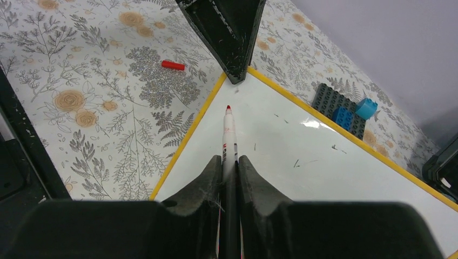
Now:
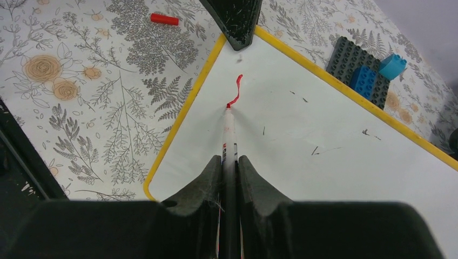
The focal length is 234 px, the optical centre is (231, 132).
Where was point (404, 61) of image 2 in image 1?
[376, 104]
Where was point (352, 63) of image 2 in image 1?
[332, 104]
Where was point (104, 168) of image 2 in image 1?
[113, 186]
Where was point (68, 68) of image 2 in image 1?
[90, 101]
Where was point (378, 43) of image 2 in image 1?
[353, 89]
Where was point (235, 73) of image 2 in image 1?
[233, 100]
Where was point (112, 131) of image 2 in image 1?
[122, 155]
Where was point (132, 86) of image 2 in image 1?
[142, 117]
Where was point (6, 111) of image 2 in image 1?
[33, 135]
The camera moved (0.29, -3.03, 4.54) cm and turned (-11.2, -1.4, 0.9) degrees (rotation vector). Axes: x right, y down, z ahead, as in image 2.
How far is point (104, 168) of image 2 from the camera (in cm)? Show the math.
In image 1: (113, 186)
Lens distortion: small
Without the rotation = (113, 186) rotated by (11.2, 1.4, -0.9) degrees = (123, 141)
Disparity in y = 141 - 168 = -27 px
Pixels from centre = 141 - 132 = 9 px
Depth = (focal length * move down - pixels from centre * move ahead) / disparity = (234 * (-3.03) - 9 * 4.54) / (-27) = (-709.02 - 40.86) / (-27) = -749.88 / (-27) = 27.8 cm
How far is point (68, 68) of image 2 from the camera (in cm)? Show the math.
In image 1: (90, 101)
Lens distortion: small
Without the rotation = (90, 101) rotated by (11.2, 1.4, -0.9) degrees = (91, 56)
Disparity in x = 91 - 68 = 23 px
Pixels from centre = 91 - 231 = -140 px
Depth = (focal length * move right - pixels from centre * move ahead) / disparity = (234 * 0.29 - (-140) * 4.54) / 23 = (67.86 - (-635.6)) / 23 = 703.46 / 23 = 30.6 cm
